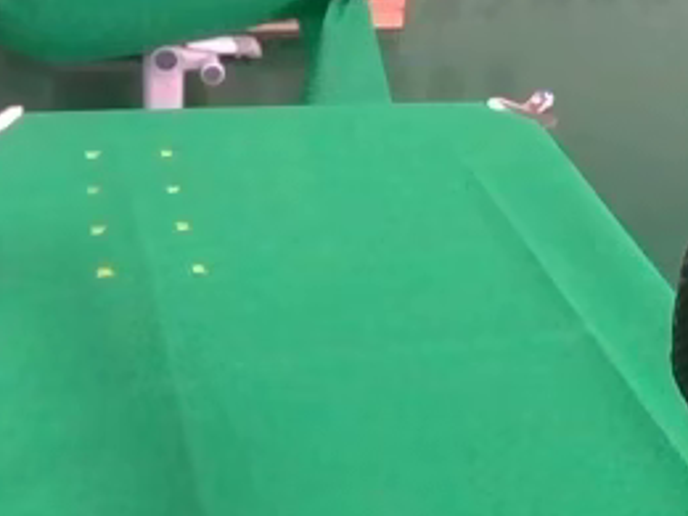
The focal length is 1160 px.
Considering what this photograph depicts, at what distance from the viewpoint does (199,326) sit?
2.789 feet

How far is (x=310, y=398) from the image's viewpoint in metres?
0.796

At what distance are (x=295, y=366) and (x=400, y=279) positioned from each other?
0.461ft

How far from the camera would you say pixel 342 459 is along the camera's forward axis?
75.1 cm

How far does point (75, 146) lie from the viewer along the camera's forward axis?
105.4cm

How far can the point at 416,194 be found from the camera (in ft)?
3.356

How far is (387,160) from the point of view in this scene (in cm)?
107.3

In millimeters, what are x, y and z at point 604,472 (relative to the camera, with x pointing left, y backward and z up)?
(-164, -760, -136)

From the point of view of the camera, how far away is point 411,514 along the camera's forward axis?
72.0 cm

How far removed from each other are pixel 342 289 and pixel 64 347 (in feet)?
0.720

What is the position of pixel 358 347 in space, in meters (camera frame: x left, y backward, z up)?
(-0.008, -0.847, -0.065)

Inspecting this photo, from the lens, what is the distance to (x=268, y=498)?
720mm

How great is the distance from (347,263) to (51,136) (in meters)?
0.333

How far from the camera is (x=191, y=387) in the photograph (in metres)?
0.795

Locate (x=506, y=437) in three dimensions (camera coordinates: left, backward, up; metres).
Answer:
(-0.105, -0.779, -0.118)

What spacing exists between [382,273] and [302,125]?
0.810 ft
